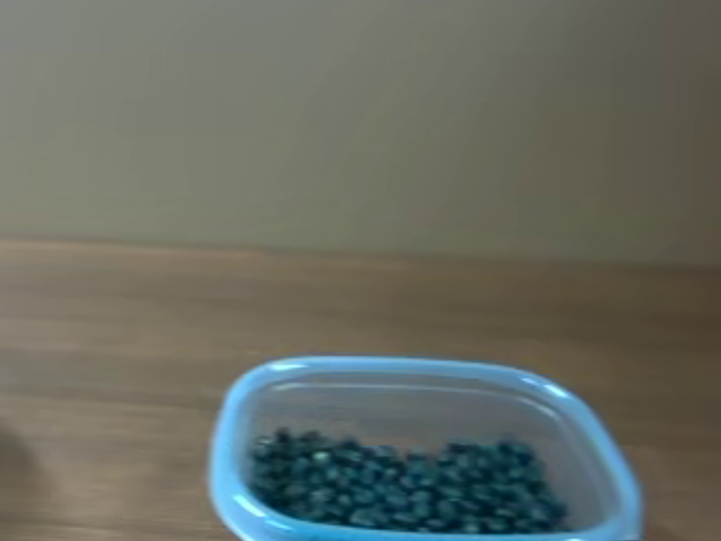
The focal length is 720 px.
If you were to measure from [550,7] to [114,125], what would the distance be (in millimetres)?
346

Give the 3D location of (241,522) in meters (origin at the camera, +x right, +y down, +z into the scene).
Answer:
(-0.042, 0.089, 0.247)

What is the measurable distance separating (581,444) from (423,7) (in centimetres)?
36.5

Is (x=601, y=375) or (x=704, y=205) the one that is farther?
(x=704, y=205)

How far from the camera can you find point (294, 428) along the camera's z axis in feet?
1.100

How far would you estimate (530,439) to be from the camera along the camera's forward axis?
340mm

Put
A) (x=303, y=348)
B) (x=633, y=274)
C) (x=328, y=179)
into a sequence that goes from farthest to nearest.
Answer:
(x=633, y=274) → (x=328, y=179) → (x=303, y=348)

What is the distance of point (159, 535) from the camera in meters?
0.322

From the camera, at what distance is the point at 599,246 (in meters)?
0.659

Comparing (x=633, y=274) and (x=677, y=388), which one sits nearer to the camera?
(x=677, y=388)

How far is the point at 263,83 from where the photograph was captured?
56.9 centimetres

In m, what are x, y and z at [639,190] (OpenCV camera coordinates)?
(0.227, -0.065, 0.640)

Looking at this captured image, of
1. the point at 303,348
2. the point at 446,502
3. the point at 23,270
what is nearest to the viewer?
the point at 446,502

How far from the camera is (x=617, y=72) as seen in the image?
59.4 centimetres

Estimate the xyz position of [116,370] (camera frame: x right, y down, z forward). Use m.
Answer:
(-0.155, 0.063, 0.439)

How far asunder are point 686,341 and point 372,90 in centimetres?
29.6

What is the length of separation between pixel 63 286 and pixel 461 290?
313 mm

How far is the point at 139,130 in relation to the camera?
57.4 cm

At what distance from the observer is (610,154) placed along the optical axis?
0.623 meters

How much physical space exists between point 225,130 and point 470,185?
208mm

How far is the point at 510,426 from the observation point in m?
0.345

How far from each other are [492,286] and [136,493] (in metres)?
0.352
